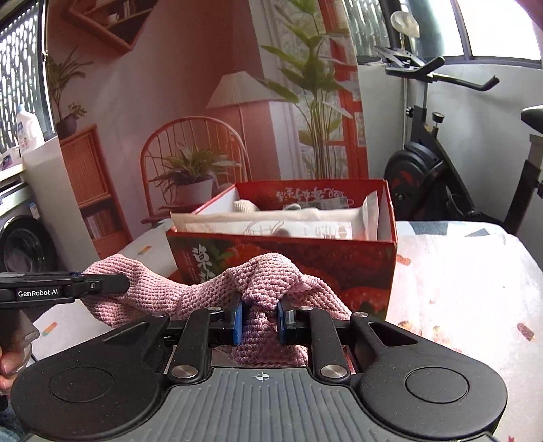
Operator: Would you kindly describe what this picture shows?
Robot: A black gripper holds a bunched pink textured cloth in front of an open floral-patterned box on a white surface, with plants, a chair, a lamp and an exercise bike in the room behind.
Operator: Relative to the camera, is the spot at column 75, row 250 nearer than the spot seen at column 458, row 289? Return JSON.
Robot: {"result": false}
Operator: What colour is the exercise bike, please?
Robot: Mostly black
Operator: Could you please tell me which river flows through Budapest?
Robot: The Danube flows through Budapest.
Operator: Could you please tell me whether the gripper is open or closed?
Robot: Partly closed, around pink cloth
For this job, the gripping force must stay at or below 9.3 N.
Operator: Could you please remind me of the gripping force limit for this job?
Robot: The gripping force limit is 9.3 N.
